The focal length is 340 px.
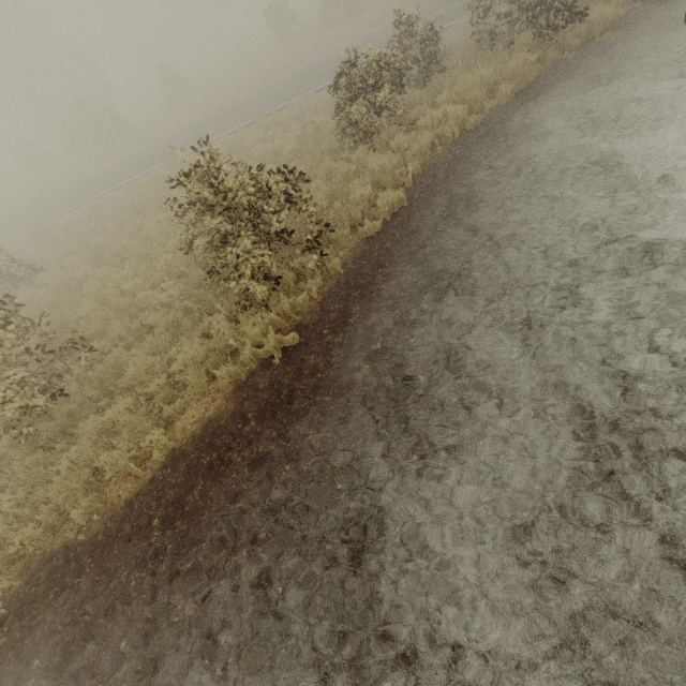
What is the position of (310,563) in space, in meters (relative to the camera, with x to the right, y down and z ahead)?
(-0.34, 2.31, 3.59)

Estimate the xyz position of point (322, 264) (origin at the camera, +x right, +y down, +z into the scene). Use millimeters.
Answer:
(-386, -1454, 6332)

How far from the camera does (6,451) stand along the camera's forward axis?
5723 millimetres

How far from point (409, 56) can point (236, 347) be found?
9.71 meters

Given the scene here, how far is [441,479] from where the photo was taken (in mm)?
3684

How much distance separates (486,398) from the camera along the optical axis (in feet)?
13.4

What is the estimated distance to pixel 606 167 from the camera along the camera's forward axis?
19.6ft

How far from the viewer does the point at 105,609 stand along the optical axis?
400 centimetres

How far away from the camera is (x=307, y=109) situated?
1339cm

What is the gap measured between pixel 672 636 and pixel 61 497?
6.91 meters

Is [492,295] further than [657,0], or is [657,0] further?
[657,0]

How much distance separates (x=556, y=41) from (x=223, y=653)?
14.4m

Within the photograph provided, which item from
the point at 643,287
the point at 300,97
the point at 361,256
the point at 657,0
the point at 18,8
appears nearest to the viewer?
the point at 643,287

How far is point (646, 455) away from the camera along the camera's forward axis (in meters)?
3.25

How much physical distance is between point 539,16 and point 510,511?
510 inches

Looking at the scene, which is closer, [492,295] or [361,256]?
[492,295]

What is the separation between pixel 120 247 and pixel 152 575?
9815 mm

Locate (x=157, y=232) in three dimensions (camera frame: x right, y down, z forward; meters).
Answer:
(-5.42, -3.23, 9.99)

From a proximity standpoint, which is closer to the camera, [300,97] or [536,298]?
[536,298]

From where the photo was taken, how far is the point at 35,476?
521 centimetres

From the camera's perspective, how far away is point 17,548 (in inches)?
180

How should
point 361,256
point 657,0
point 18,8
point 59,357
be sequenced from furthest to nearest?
point 18,8 > point 657,0 > point 59,357 > point 361,256
